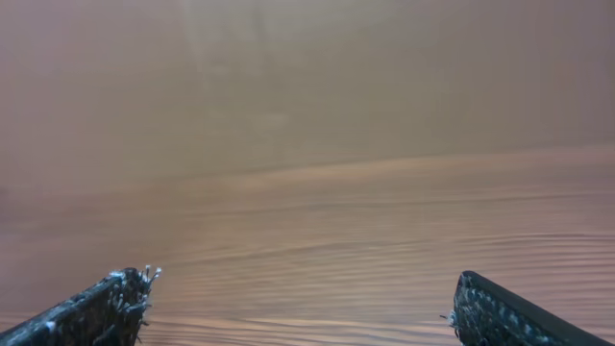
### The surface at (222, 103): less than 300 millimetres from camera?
no

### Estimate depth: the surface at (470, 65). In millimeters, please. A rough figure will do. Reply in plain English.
Around 527 millimetres.

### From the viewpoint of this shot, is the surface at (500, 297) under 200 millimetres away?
yes

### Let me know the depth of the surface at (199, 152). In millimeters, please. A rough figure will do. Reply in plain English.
Approximately 680 millimetres.

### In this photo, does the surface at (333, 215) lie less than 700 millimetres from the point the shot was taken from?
yes

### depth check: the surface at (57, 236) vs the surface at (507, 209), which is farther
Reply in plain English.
The surface at (57, 236) sits farther back.

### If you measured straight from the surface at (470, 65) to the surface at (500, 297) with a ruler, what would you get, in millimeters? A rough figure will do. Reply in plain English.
My estimate is 550 millimetres.

